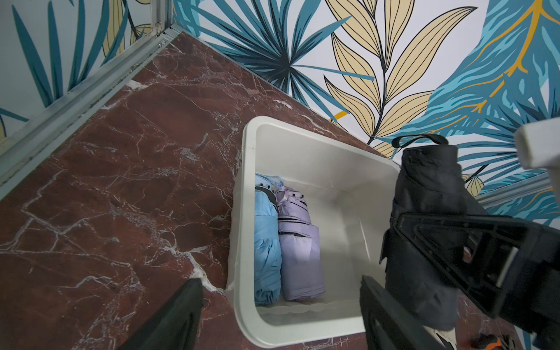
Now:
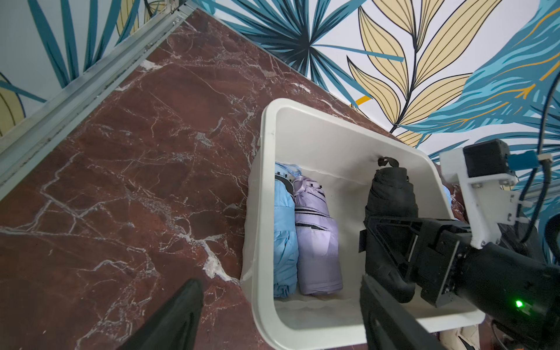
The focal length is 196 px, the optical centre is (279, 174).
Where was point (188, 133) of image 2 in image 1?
[174, 149]
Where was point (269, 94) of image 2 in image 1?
[252, 110]
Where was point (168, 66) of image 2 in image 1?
[154, 86]
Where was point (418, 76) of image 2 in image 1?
[388, 93]
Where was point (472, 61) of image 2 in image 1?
[433, 81]
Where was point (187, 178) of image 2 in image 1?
[173, 192]
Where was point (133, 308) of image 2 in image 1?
[116, 323]
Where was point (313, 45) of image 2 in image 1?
[293, 65]
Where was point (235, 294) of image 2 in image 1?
[221, 304]
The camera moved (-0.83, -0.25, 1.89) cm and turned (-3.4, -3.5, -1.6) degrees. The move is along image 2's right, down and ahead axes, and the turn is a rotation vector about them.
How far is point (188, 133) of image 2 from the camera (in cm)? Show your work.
Match in image 1: (174, 149)
Lens distortion: small
With the camera's turn undone = (174, 149) rotated by (3.4, 3.5, 1.6) degrees = (189, 135)
Shift in y = 135 − 133 = 2 px, too small to triangulate
Depth by eye ≈ 31.5 cm
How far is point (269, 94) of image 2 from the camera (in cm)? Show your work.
Match in image 1: (252, 110)
Lens distortion: small
With the camera's turn undone = (252, 110) rotated by (3.4, 3.5, 1.6) degrees = (266, 97)
Shift in x = 266 − 269 = -3 px, too small to triangulate
Depth by eye ≈ 43.1 cm
